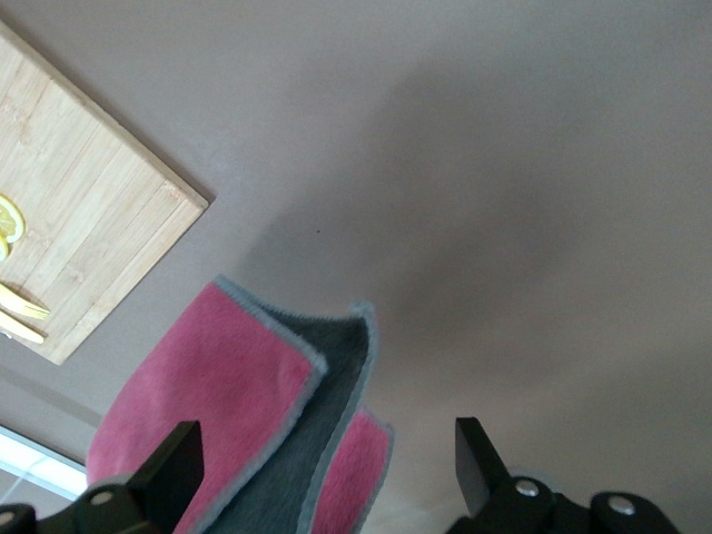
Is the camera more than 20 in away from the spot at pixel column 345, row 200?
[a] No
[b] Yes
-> a
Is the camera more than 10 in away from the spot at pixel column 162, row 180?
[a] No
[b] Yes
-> b
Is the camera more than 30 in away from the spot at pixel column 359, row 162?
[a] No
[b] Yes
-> a
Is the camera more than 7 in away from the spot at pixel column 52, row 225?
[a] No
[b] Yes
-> b
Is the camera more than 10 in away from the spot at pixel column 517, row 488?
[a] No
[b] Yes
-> a
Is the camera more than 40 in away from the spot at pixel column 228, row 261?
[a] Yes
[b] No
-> b
